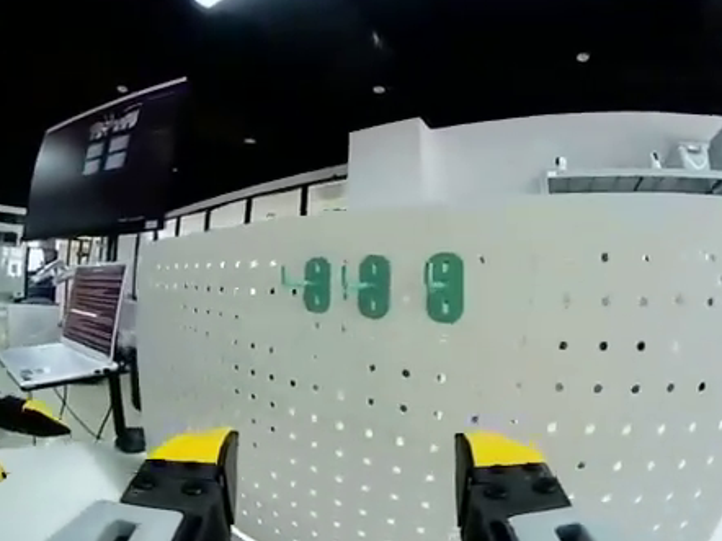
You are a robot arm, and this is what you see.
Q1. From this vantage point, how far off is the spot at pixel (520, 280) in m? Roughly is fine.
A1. 0.2 m

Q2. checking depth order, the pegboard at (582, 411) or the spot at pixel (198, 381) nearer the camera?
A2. the pegboard at (582, 411)

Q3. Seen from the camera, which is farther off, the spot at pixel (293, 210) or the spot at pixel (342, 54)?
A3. the spot at pixel (293, 210)

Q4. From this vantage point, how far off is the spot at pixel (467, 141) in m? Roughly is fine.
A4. 2.7 m

